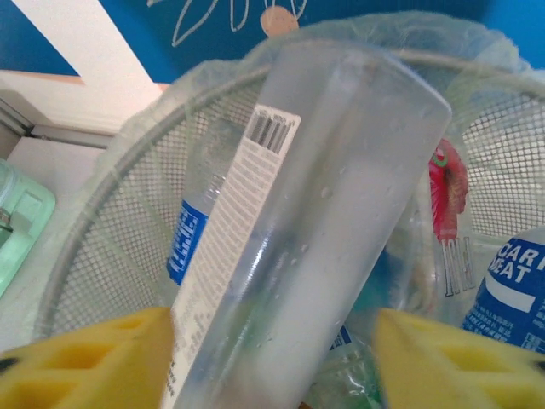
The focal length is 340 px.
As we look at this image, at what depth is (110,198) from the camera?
178 millimetres

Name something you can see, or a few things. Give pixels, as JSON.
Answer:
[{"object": "clear plastic bottle", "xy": [341, 196]}]

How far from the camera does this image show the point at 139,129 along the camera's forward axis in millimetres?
178

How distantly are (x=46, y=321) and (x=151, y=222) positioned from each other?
0.242 feet

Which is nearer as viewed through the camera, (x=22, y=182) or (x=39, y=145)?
(x=22, y=182)

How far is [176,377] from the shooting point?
0.112 metres

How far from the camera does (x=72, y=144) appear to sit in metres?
0.597

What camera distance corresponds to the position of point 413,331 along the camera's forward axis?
7.6 cm

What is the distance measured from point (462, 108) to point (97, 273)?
205mm

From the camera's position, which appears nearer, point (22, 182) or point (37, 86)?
point (22, 182)

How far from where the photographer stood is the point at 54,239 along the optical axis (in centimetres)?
16.3

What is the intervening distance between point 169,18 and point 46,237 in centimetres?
38.8

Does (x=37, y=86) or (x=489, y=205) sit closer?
(x=489, y=205)

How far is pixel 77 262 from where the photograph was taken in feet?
0.542

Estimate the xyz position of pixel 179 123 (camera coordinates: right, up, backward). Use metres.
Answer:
(-0.051, 0.046, -0.187)

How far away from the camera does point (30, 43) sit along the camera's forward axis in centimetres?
43.0

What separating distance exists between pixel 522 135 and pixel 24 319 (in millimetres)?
241

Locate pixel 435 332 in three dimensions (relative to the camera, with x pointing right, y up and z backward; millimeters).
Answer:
(38, -29, -76)
